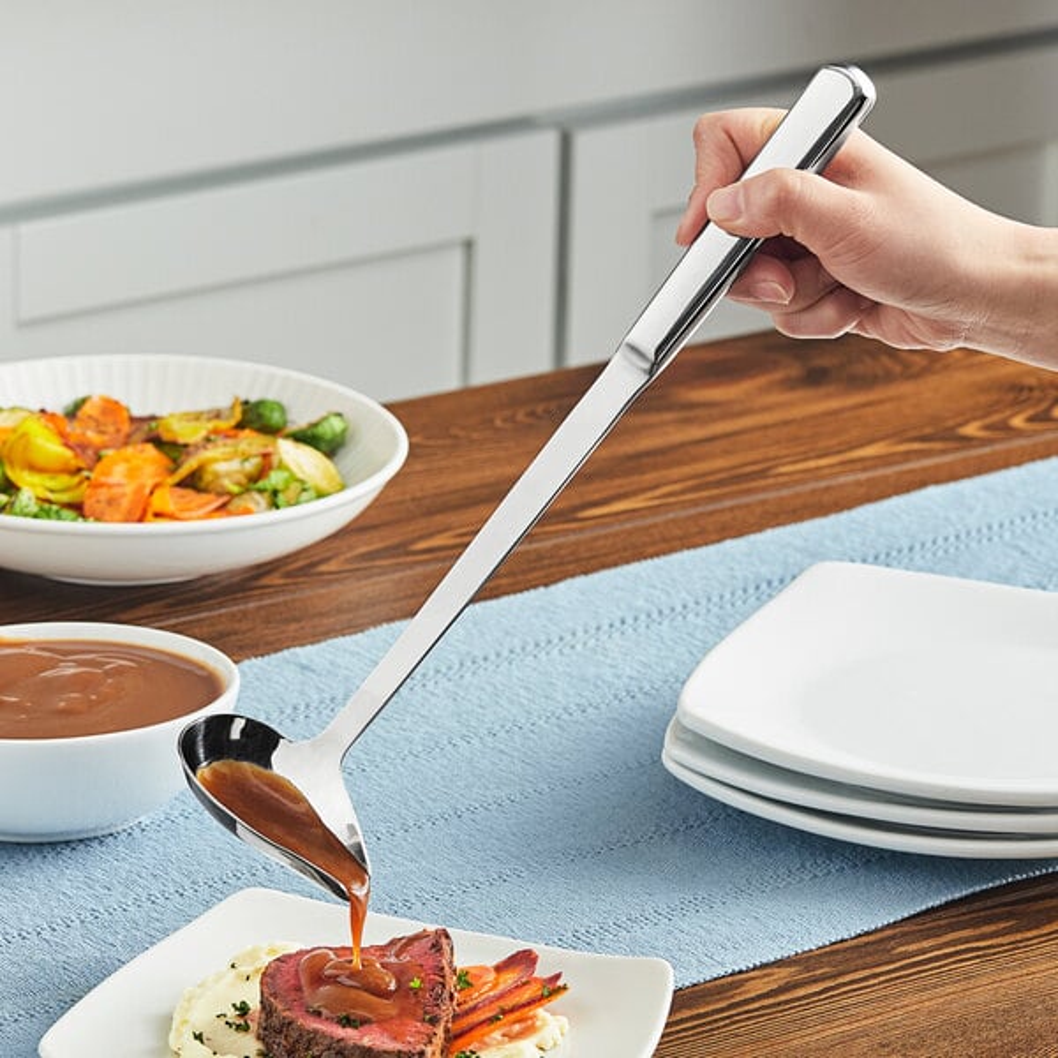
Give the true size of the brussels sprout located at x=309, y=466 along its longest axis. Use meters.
0.035
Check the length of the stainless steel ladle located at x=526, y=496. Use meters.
0.338
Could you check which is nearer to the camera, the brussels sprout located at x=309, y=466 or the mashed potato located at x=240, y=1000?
mashed potato
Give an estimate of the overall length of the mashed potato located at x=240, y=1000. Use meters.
0.120
